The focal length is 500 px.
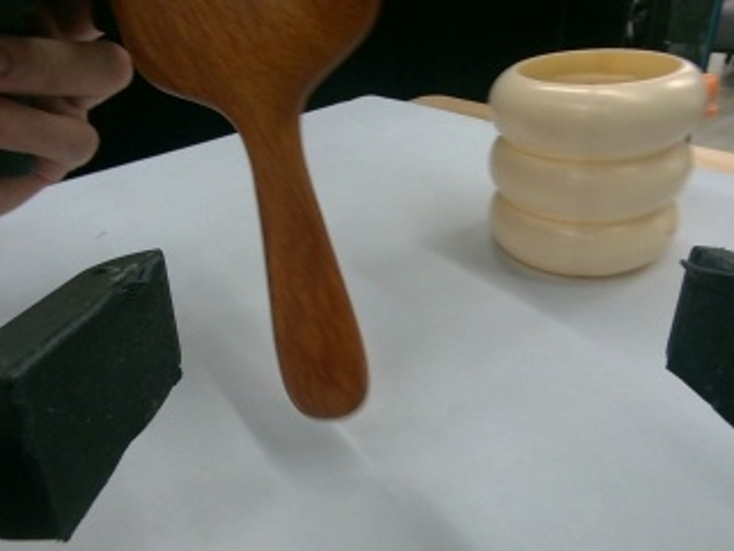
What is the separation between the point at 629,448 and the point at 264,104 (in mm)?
172

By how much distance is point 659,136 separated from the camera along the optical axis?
22.1 centimetres

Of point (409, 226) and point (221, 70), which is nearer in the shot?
point (221, 70)

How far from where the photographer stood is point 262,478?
0.188 meters

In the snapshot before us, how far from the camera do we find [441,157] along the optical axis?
1.457 ft

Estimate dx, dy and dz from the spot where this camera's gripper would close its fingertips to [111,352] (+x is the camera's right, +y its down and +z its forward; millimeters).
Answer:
(-50, 4, -40)

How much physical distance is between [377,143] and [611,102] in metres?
0.303

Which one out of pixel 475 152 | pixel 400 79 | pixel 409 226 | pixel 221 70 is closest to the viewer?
pixel 221 70

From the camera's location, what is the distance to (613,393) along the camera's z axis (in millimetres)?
200

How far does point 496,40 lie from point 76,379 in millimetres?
1277

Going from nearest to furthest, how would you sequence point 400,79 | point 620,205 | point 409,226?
point 620,205 → point 409,226 → point 400,79

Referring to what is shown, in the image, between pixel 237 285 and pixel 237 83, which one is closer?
pixel 237 83

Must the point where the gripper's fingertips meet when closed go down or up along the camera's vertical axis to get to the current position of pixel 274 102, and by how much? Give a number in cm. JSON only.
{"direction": "up", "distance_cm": 5.7}

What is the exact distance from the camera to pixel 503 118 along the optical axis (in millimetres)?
245

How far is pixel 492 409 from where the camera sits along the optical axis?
0.201 meters

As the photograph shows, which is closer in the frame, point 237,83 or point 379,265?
point 237,83

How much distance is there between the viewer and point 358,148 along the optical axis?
0.487 meters

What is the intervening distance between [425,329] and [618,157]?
0.400 ft

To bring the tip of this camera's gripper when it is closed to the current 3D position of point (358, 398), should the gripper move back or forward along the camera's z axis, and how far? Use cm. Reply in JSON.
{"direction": "forward", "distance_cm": 5.9}

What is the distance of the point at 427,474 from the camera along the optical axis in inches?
7.10

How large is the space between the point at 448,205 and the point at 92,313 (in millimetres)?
312

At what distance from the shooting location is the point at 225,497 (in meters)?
0.183

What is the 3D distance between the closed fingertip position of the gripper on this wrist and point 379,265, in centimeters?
19.2

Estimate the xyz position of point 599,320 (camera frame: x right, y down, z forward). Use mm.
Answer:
(114, 22, 238)

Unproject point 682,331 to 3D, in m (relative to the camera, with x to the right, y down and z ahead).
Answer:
(0.057, 0.010, 0.087)

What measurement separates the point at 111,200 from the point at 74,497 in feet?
1.404

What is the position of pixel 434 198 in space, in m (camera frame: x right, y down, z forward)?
(0.051, -0.058, 0.373)
